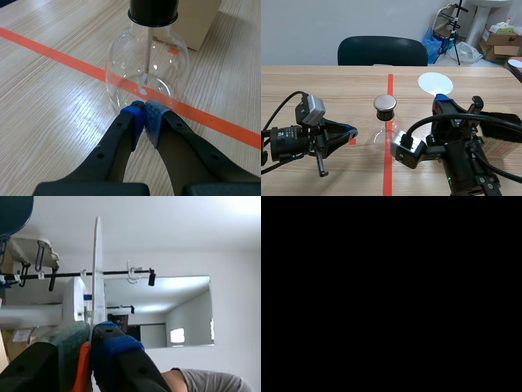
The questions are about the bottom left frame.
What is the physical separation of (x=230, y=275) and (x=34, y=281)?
1551 millimetres

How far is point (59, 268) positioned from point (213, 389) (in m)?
1.827

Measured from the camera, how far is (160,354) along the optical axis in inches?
97.31

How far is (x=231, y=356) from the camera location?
8.059 feet

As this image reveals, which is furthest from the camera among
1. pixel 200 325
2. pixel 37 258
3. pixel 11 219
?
pixel 200 325

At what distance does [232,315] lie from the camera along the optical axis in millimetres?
2506

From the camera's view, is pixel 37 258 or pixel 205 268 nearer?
pixel 37 258

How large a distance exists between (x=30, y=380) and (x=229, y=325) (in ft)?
8.384

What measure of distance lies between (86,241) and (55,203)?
524 millimetres

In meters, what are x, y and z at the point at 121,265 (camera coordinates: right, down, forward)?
(-0.073, -0.226, 2.566)

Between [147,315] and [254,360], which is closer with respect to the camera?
[254,360]

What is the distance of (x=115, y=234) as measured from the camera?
2.205 meters

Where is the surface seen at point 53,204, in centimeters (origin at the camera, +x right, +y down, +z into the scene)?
(-43.3, -50.0, 179.8)

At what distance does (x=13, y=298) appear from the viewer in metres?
2.475

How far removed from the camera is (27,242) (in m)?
2.060

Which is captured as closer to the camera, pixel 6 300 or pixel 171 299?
pixel 6 300

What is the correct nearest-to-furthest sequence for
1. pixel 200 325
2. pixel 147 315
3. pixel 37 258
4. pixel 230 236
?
pixel 37 258 < pixel 230 236 < pixel 200 325 < pixel 147 315

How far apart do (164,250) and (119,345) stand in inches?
96.69

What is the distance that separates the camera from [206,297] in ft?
8.485

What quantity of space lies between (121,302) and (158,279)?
1.837ft

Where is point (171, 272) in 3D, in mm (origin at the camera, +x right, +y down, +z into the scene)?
(326, -167, 2560)

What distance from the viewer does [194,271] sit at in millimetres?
2560

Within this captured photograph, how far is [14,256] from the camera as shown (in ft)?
7.183
